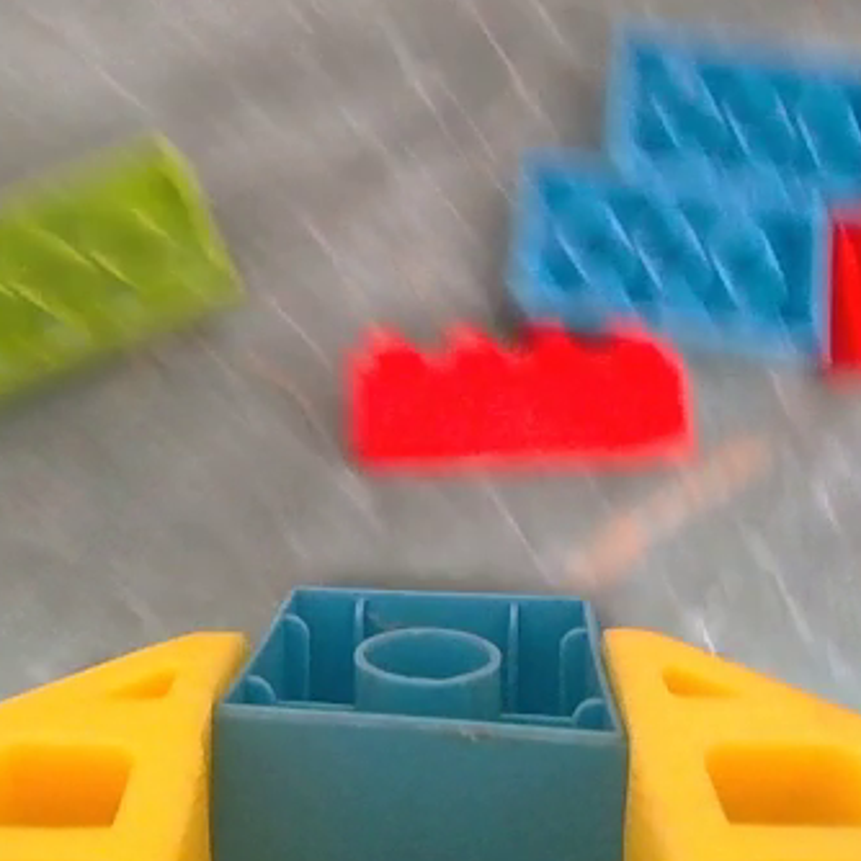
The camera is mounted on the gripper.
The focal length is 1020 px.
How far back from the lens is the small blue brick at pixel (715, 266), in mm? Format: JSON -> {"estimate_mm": 211}
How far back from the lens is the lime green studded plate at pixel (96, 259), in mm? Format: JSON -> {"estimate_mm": 200}
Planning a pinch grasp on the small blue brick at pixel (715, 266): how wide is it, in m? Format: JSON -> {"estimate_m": 0.031}
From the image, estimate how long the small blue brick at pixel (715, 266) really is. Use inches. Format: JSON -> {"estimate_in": 2.6}
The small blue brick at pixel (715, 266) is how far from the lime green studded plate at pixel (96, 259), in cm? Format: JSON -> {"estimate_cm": 12.6}
